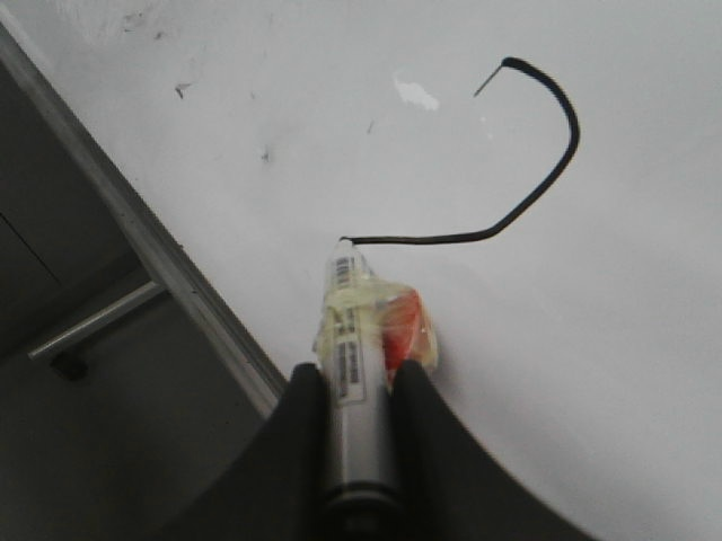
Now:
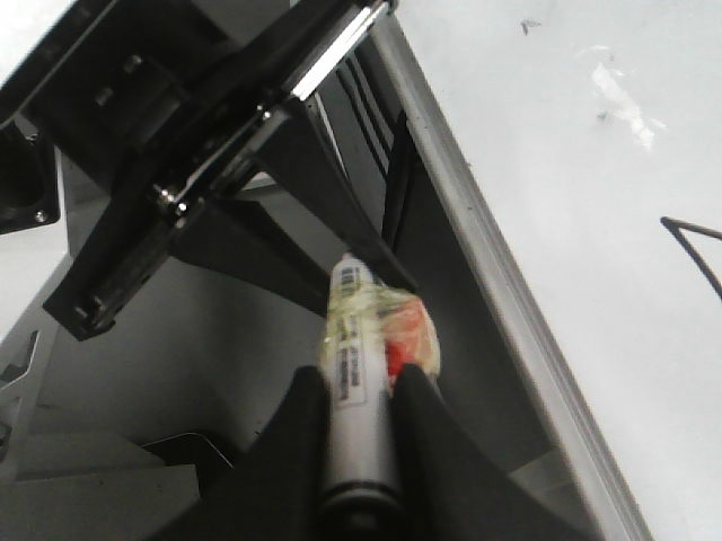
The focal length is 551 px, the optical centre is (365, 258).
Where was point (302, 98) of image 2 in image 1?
moved
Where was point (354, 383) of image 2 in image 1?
moved
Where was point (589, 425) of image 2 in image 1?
hidden
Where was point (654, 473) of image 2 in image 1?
hidden
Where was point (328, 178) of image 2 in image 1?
moved
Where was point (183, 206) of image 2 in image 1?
out of view
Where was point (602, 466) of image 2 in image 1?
hidden
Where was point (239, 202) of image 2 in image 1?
moved
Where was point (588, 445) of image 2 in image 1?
hidden
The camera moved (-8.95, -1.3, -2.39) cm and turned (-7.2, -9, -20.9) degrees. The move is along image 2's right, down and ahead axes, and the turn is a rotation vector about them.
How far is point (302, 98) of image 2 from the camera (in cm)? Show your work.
Match in image 1: it moved, so can't triangulate
Depth by eye ~ 17.0 cm
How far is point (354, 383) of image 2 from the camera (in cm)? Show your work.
Match in image 1: it moved, so can't triangulate
Depth by eye ~ 10.7 cm
